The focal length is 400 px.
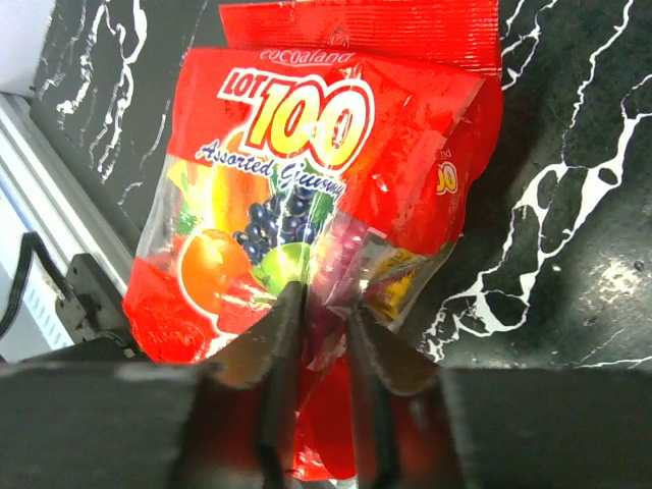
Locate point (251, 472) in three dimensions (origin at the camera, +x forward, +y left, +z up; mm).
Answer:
(61, 12, -34)

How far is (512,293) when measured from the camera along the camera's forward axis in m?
0.162

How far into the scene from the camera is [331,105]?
13.6 cm

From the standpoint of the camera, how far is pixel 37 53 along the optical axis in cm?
34.4

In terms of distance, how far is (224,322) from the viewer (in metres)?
0.160

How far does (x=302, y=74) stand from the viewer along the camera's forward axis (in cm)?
14.3

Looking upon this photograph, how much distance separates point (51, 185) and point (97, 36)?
0.133m

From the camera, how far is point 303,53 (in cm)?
14.7

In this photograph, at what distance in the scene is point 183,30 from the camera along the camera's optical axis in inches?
9.60

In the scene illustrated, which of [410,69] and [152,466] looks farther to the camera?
[410,69]

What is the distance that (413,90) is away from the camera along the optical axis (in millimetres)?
124

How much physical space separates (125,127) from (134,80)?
0.108ft

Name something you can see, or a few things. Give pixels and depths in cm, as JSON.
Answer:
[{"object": "red candy bag", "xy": [326, 153], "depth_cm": 13.5}]

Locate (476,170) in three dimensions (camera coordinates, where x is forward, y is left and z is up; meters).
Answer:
(0.148, -0.054, 0.029)

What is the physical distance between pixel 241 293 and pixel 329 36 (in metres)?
0.105

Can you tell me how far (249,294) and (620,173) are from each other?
14.3cm

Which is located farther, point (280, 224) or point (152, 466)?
point (280, 224)

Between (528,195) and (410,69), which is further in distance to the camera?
(528,195)
